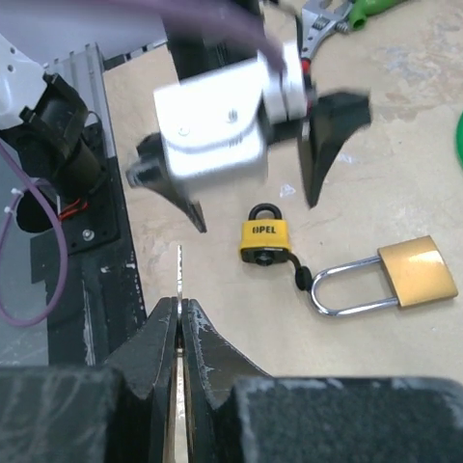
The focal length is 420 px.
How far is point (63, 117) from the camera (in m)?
0.425
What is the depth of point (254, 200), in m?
0.454
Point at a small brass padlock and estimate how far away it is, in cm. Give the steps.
Location: (418, 274)
Opposite edges: (376, 255), (386, 306)
Span in pixels = sqrt((386 - 376)^2 + (306 - 255)^2) = 52 px
True span: about 4.7 cm
Distance = focal length * true span / span in pixels = 420 * 4.7 / 52 = 38.0 cm
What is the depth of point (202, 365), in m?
0.084
